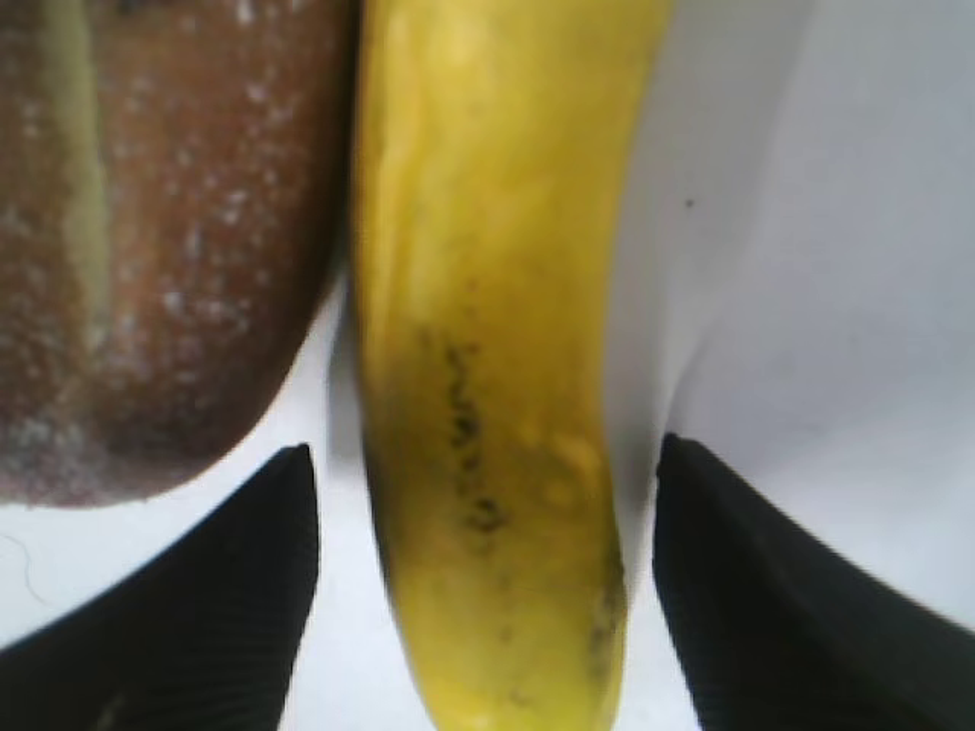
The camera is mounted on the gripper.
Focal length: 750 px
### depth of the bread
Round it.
That's 3 inches.

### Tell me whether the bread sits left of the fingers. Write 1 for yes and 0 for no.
1

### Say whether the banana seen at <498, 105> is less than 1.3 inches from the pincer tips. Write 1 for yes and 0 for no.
0

